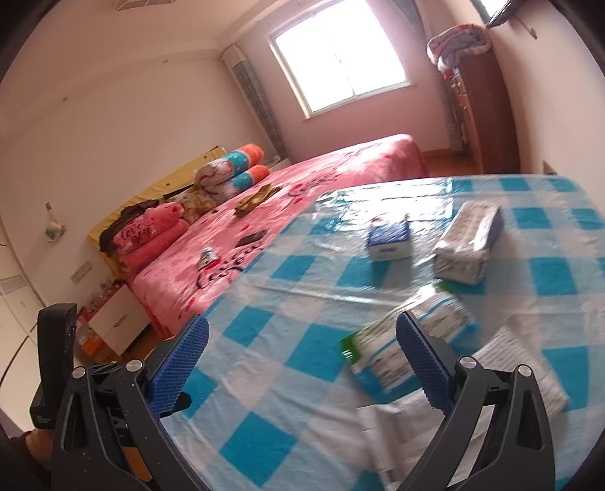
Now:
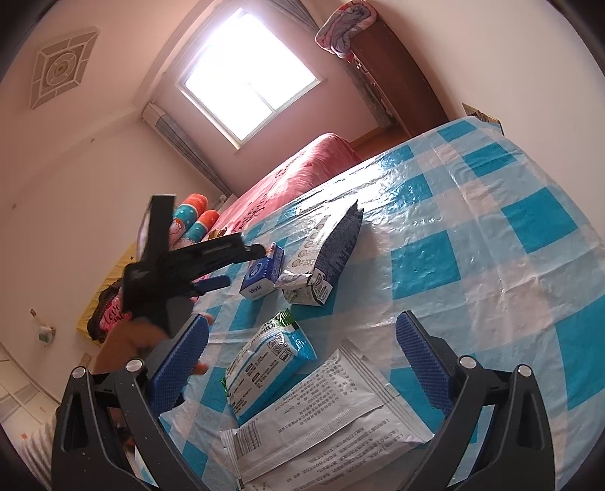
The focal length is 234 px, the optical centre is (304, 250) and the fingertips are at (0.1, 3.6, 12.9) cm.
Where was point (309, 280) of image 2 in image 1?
[483, 257]
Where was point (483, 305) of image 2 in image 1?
[590, 315]
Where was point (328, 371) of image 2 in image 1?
[507, 341]
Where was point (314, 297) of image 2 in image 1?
[476, 275]
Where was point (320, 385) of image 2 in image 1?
[504, 353]
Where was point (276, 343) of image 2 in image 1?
[457, 307]
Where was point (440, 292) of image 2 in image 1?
[568, 299]
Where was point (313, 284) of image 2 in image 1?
[482, 262]
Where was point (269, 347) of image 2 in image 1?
[448, 310]
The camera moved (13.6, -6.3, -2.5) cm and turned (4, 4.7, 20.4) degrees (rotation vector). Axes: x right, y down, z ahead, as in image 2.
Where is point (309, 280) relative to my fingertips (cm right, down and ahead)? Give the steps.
Same point in image 1: (483, 257)
Lens distortion: too large to triangulate
Estimated depth: about 20.1 cm
Right of the camera = (x - centre x) * depth / focal length = (309 - 304) * 20.1 / 234 = 0.4 cm
Down from the camera = (y - centre y) * depth / focal length = (280 - 250) * 20.1 / 234 = 2.6 cm
Offset = (right, down, depth) - fingertips = (0.4, 2.6, 20.1) - (0.1, 3.6, 12.9) = (0.3, -1.0, 7.2) cm
Is that point where the fingertips would close? no
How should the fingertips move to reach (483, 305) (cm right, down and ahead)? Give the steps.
Same point in image 1: (590, 315)
Lens distortion: too large to triangulate
Estimated depth: about 11.5 cm
Right of the camera: about 11.5 cm
Down from the camera: about 3.6 cm
Offset = (right, down, depth) - fingertips = (11.5, 3.6, 11.5) - (0.1, 3.6, 12.9) = (11.4, 0.0, -1.4) cm
Is that point where the fingertips would close? no
